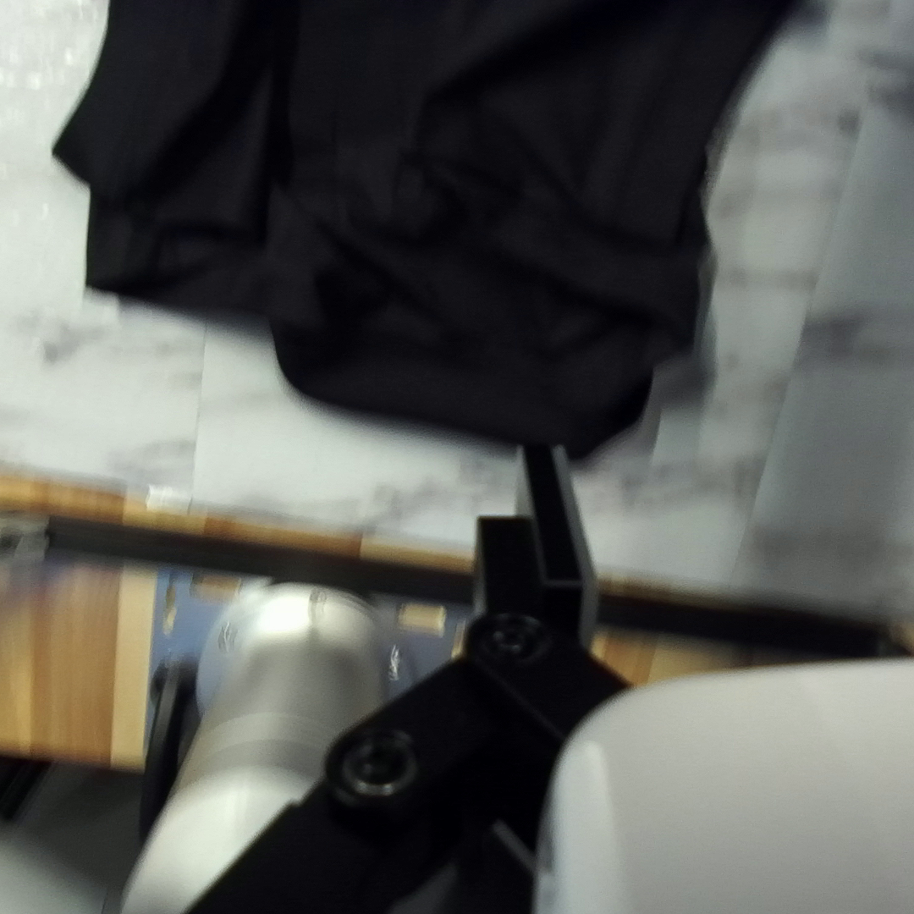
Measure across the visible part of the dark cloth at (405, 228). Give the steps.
Real size: about 29.9 cm
Edge pixels: (89, 228), (703, 228)
Size in pixels = 703 - 89 = 614 px
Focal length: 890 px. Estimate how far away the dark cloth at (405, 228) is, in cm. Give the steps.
Depth = focal length * real size / size in pixels = 890 * 29.9 / 614 = 43.3 cm
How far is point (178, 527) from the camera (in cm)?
50.3
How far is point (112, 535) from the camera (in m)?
0.497
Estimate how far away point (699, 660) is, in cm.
52.7
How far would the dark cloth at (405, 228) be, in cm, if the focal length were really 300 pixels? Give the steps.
Depth = focal length * real size / size in pixels = 300 * 29.9 / 614 = 14.6 cm
